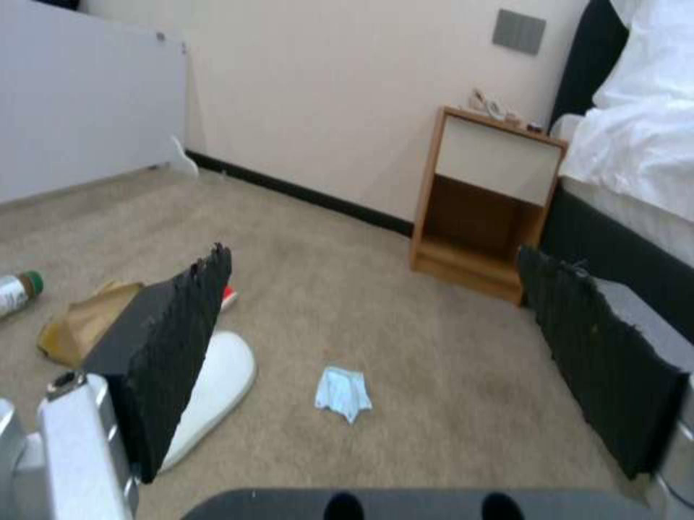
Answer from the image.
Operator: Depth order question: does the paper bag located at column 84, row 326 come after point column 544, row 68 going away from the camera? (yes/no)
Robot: no
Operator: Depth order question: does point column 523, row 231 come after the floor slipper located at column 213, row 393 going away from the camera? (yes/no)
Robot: yes
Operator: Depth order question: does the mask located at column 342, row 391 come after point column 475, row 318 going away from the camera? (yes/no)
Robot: no
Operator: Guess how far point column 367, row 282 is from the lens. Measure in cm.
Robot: 112.1 cm
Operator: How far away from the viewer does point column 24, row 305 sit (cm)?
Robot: 69.1 cm
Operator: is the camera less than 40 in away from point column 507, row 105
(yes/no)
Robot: no
